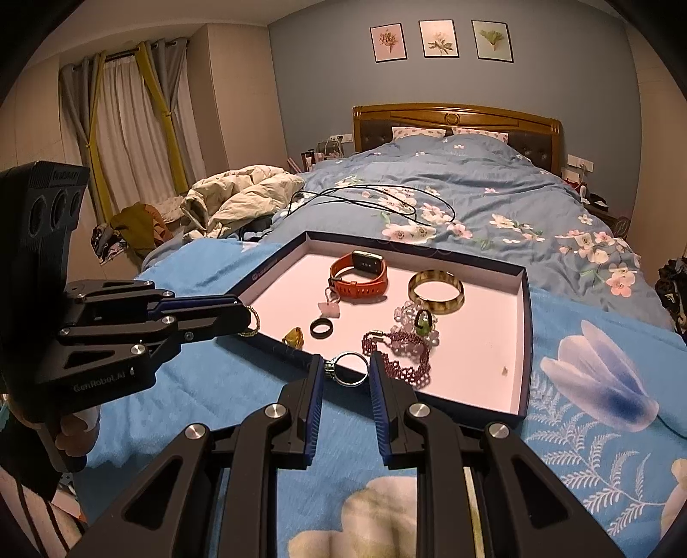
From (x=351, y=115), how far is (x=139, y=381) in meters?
2.686

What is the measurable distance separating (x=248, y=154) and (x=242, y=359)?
2666mm

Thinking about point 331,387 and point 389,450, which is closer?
point 389,450

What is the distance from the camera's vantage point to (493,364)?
19.4 cm

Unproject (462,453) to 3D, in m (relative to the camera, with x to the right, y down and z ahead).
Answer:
(0.035, 0.046, 0.063)

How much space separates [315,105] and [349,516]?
2.951 meters

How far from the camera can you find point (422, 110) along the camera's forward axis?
1.700 m

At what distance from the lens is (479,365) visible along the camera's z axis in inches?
7.76

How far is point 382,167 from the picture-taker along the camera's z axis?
97.8 cm

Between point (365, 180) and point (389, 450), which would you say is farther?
point (365, 180)

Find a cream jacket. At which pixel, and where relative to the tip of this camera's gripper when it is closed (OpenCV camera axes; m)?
[240, 197], offset (-0.367, -0.385, 0.695)

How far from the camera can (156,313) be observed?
12.1 centimetres

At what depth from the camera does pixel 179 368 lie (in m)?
0.230

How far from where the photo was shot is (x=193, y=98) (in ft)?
5.768

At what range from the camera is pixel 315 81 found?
198.8 centimetres

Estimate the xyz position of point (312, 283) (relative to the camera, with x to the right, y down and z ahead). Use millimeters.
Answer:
(-40, -16, 319)

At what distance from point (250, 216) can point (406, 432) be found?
2.839ft

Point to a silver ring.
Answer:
[348, 369]

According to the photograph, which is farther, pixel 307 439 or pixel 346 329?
pixel 346 329
